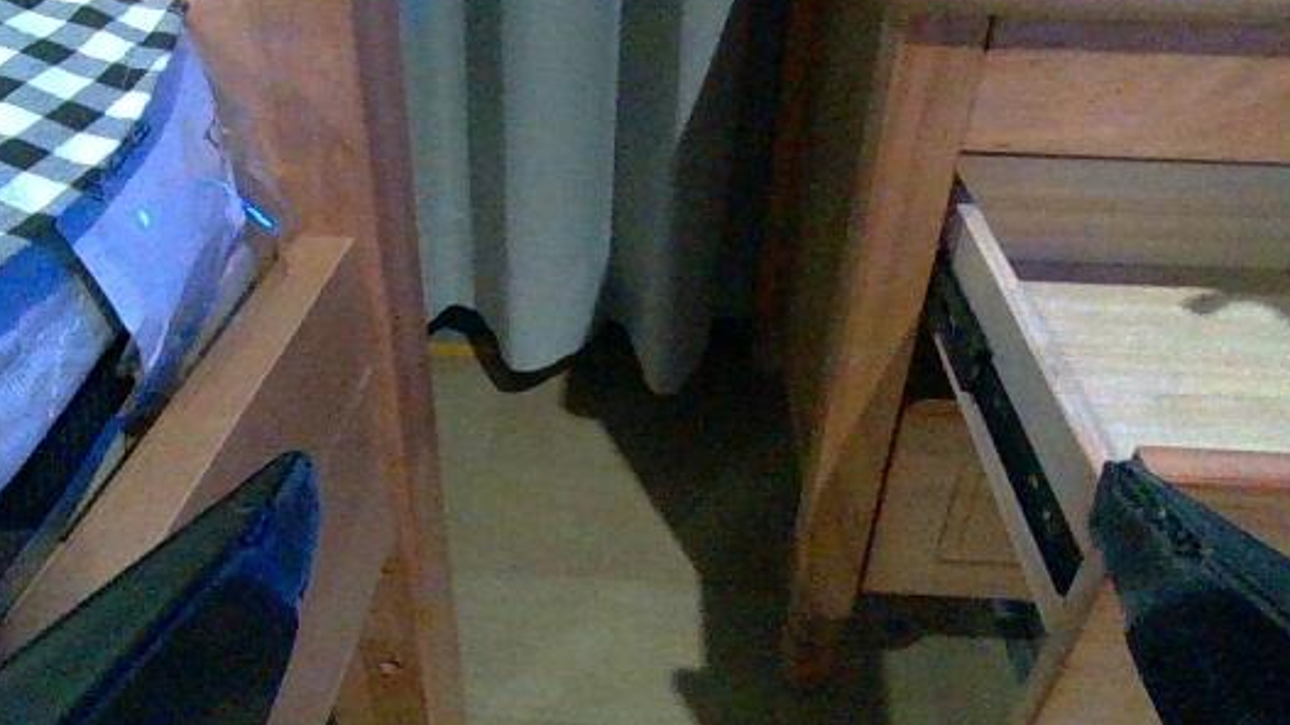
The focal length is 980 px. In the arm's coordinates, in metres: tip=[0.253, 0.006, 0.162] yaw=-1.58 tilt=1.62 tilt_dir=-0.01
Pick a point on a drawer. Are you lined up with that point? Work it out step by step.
Drawer: pixel (1178, 314)
Spot straight below the gripper: below the image
Offset right in the image ~ 0.242 m
Offset up in the image ~ 0.293 m
Image right, in the arm's axes = (cos(yaw), sin(yaw)) = (cos(-1.58), sin(-1.58)) = (-0.009, -1.000)
Image up, in the arm's axes = (-sin(yaw), cos(yaw)) = (1.000, -0.009)
Move = offset right * image right + offset up * image up = 0.242 * (-0.009, -1.000) + 0.293 * (1.000, -0.009) = (0.291, -0.245) m
Target = tip + move = (0.253, 0.006) + (0.291, -0.245) = (0.544, -0.239) m
Length of the move = sqrt(0.291**2 + (-0.245)**2) = 0.380 m
Lined up (within 0.02 m)? 0.380 >= 0.02, so no
